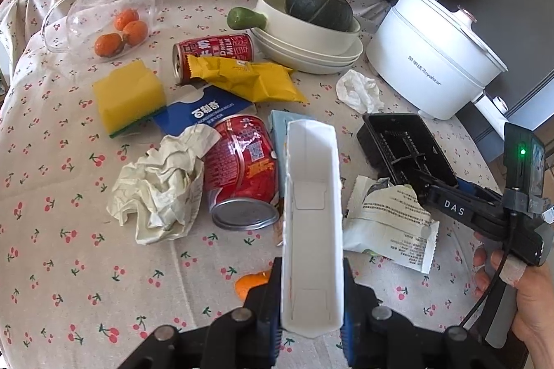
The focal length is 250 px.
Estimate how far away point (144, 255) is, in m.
0.159
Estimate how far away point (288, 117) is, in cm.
22.4
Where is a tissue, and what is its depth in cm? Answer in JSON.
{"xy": [159, 187], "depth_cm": 14.8}
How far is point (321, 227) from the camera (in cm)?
10.0
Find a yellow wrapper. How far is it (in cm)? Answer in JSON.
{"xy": [253, 81], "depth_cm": 21.3}
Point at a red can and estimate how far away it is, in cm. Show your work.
Pixel: (239, 165)
Endpoints: (237, 114), (242, 229)
Apparent size = sqrt((242 - 237)^2 + (229 - 114)^2) = 115 px
Actual size: about 9.1 cm
Distance = focal length * actual size / apparent size = 250 * 9.1 / 115 = 19.8 cm
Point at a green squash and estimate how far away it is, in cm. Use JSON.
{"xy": [315, 3], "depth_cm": 24.9}
